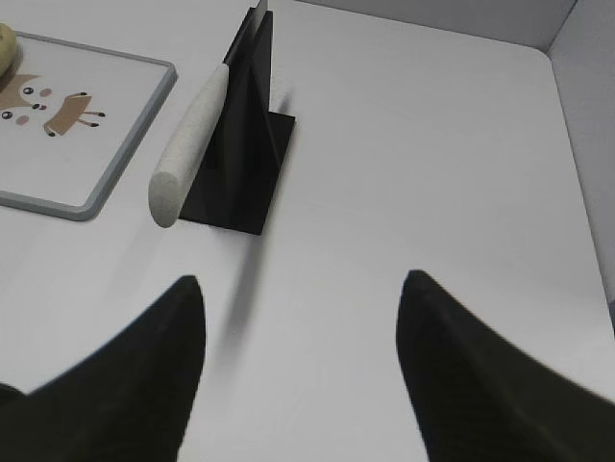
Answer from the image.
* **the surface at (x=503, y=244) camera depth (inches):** 17.0
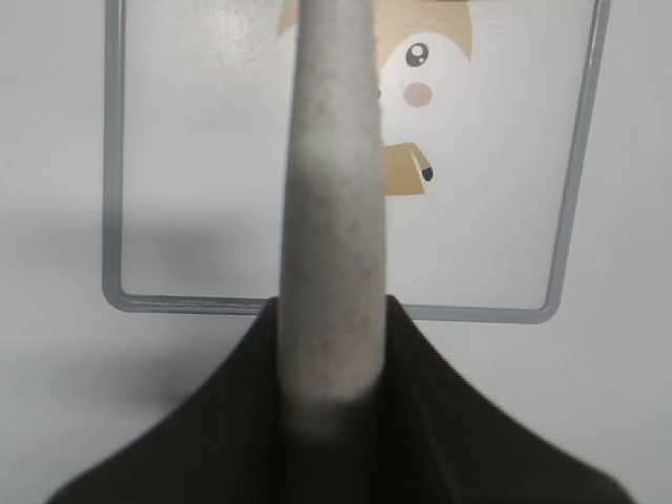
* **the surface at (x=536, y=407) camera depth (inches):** 11.2
